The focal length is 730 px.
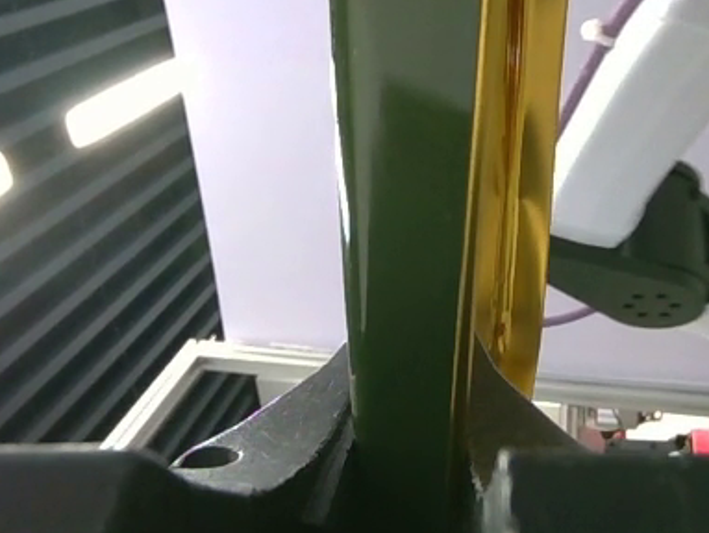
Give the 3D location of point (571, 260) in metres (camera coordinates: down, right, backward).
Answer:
(-0.003, 0.121, -0.396)

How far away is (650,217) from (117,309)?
2706 mm

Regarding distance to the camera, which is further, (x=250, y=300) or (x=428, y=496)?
(x=250, y=300)

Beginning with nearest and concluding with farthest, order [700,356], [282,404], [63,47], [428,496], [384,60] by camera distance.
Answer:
[428,496]
[384,60]
[282,404]
[700,356]
[63,47]

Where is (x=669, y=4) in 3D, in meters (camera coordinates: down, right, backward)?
(-0.097, 0.116, -0.254)

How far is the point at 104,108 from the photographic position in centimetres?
270.6

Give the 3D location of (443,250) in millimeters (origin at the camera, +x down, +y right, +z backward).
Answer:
(-2, 9, -70)

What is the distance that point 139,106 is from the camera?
2.889 metres

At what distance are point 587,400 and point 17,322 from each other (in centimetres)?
207.2

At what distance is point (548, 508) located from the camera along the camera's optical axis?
0.106 feet

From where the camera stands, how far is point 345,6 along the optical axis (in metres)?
0.064

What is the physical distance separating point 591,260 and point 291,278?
2.318 feet

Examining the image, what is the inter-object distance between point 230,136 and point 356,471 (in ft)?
3.074

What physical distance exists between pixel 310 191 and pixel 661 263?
0.634 meters

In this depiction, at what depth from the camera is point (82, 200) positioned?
8.915 feet

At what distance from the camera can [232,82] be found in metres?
0.935

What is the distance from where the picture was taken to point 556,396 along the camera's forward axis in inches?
38.47

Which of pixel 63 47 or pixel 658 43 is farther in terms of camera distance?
pixel 63 47

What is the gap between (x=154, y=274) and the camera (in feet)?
10.082

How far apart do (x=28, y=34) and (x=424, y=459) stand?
2.735 metres

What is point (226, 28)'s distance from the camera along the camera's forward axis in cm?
90.0

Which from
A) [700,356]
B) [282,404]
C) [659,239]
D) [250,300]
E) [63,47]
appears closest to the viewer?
[282,404]

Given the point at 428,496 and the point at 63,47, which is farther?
the point at 63,47
